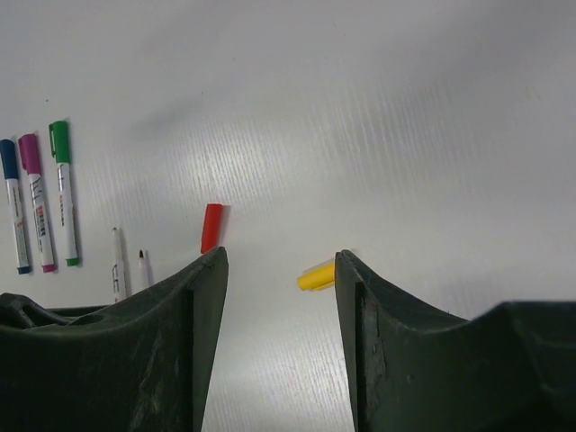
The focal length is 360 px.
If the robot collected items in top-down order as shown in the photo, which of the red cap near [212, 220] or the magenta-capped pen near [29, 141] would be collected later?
The red cap.

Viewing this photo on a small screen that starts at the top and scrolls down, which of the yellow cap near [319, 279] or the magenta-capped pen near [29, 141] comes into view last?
The yellow cap.

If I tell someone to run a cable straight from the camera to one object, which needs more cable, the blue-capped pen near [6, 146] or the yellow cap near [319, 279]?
The blue-capped pen.

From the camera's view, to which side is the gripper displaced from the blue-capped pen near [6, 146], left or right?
Right.

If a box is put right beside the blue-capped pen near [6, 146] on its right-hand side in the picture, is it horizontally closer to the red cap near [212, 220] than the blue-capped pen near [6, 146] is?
Yes.

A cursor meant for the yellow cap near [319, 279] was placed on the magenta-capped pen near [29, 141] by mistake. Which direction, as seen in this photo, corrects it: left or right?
Right.

